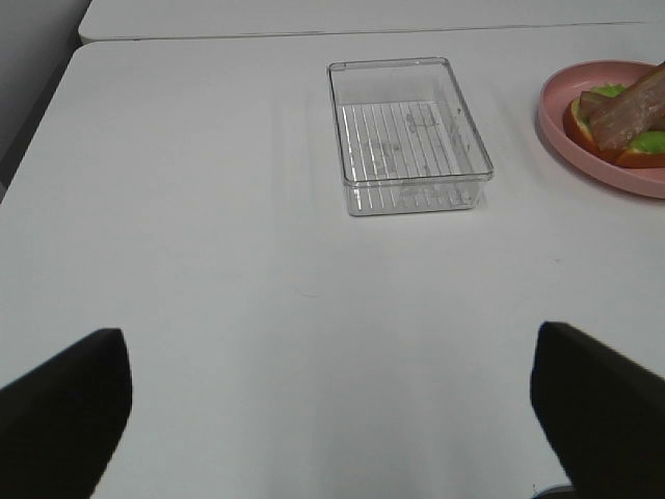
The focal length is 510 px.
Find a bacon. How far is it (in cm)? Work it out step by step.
Location: (627, 114)
Edge pixels: (622, 92), (647, 128)
Apparent size = sqrt((647 - 622)**2 + (128 - 92)**2) = 44 px
Actual size ~ 4.5 cm
Depth = focal length * actual size / apparent size = 510 * 4.5 / 44 = 52.2 cm
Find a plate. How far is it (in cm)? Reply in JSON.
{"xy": [564, 85], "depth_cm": 58.7}
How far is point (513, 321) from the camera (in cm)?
40.5
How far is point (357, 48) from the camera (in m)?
0.67
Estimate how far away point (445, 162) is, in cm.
52.9
